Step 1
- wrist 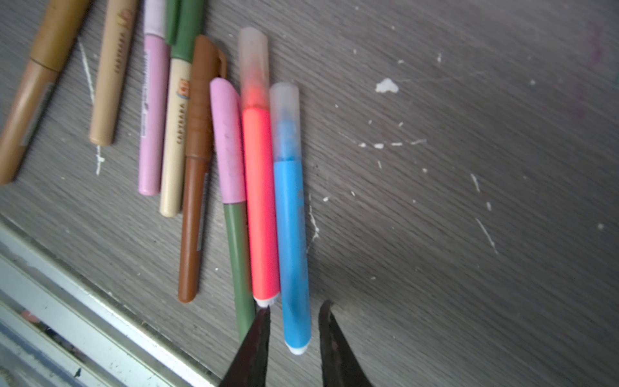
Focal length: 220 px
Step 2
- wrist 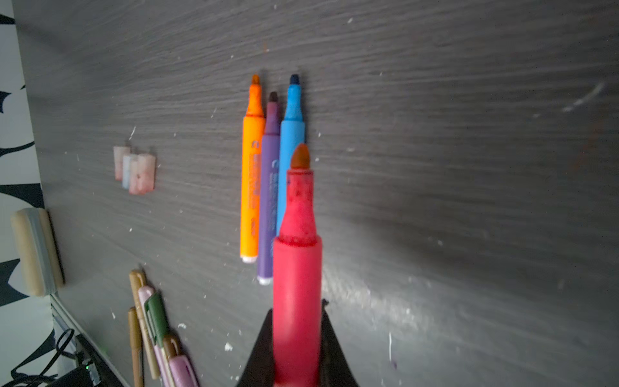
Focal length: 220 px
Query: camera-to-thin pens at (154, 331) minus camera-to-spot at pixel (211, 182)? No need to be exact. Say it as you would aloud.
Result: sixty-three millimetres
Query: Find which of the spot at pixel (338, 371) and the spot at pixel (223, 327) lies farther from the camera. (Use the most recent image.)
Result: the spot at pixel (223, 327)
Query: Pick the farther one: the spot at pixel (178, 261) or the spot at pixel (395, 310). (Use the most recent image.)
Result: the spot at pixel (178, 261)
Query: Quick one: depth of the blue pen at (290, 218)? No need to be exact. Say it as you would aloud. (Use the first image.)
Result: one hundred eleven millimetres
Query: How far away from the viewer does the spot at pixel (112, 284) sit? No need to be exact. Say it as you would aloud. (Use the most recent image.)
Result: three hundred thirty-six millimetres
